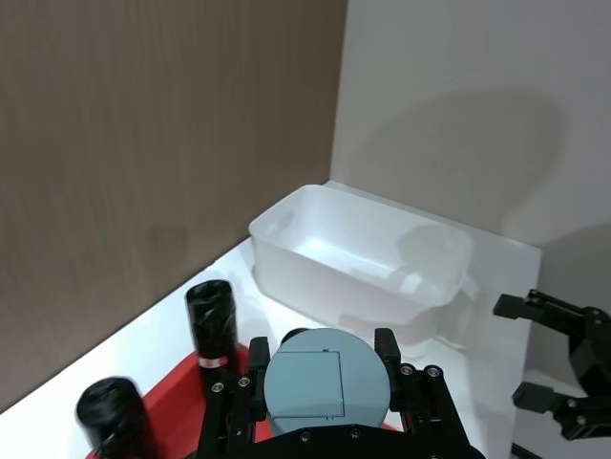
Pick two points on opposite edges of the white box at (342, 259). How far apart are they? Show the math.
Actual span: about 33.9 cm
Opposite edges: (249, 226), (453, 298)
Apparent span = sqrt((453 - 249)^2 + (298 - 226)^2) = 216 px
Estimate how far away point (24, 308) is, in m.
0.405
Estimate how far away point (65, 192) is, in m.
0.401
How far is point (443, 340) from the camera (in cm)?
54.6
